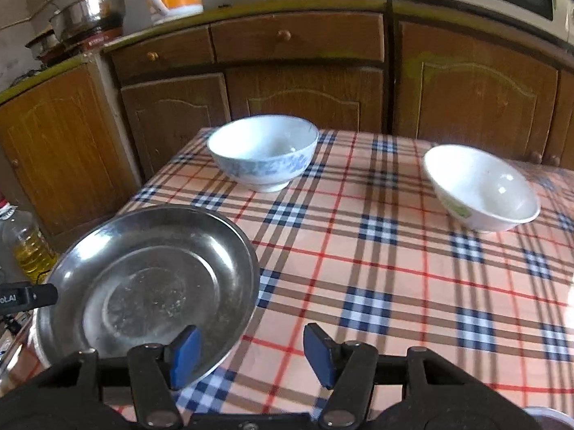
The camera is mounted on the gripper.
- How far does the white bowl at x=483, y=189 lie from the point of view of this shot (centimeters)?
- 29.2 centimeters.
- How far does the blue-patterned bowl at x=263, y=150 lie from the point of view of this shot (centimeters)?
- 38.5 centimeters.
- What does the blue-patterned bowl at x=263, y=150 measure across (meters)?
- 0.114 meters.
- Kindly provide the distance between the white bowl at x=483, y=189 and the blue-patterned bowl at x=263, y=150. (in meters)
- 0.296 meters.
